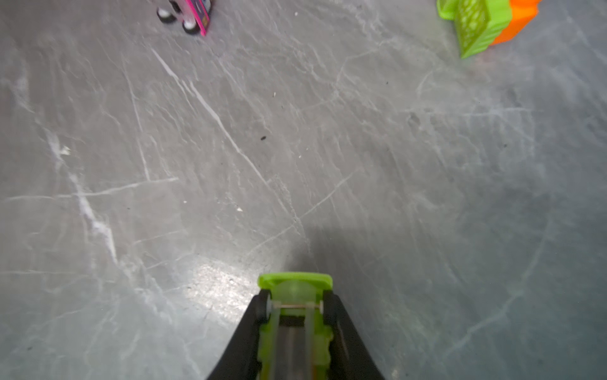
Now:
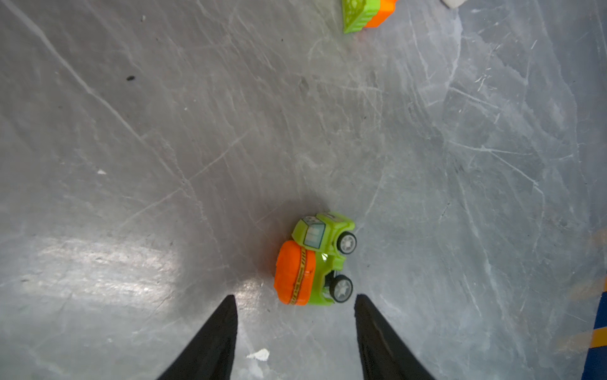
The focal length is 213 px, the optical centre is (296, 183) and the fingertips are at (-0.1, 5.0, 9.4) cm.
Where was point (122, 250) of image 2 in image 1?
[247, 276]
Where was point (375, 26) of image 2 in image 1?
[507, 39]
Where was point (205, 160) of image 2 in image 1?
[314, 200]
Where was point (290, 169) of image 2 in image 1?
[401, 210]
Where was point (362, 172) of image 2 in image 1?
[509, 216]
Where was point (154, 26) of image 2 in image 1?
[281, 97]
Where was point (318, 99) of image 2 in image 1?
[432, 132]
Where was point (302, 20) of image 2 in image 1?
[408, 60]
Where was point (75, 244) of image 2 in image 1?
[218, 265]
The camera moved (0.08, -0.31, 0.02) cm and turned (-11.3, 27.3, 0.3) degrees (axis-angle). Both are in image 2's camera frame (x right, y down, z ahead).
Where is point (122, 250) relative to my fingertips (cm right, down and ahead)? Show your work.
In image 1: (247, 276)
Lens distortion: small
Corrected for the turn = (247, 276) rotated by (11.3, -27.3, -0.3) degrees = (126, 246)
Parallax in x = 126 − 122 = 4 px, too small to triangulate
Estimated depth ≈ 10.3 cm
Right of the camera = (x − centre x) × depth ÷ focal length = (122 − 296) × 10.3 ÷ 213 = -8.4 cm
Down from the camera = (y − centre y) × depth ÷ focal length = (250 − 183) × 10.3 ÷ 213 = 3.2 cm
Offset = (right, down, depth) − fingertips = (-8.4, 3.2, 10.3) − (-0.1, 5.0, 9.4) = (-8.3, -1.8, 0.9) cm
If I closed now, would that point be between the fingertips? no
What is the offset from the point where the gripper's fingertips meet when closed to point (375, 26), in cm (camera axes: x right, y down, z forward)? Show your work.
In image 1: (507, 39)
Lens distortion: small
Corrected for the turn = (507, 39) rotated by (11.3, -27.3, -0.3) degrees = (377, 22)
Parallax in y = 22 − 26 = -4 px, too small to triangulate
Estimated depth ≈ 13.4 cm
Right of the camera ≈ 5.0 cm
Down from the camera ≈ -9.3 cm
Offset = (right, down, depth) − fingertips = (5.0, -9.3, 13.4) − (-0.1, 5.0, 9.4) = (5.1, -14.3, 4.0) cm
If I closed now, would that point be between the fingertips? no
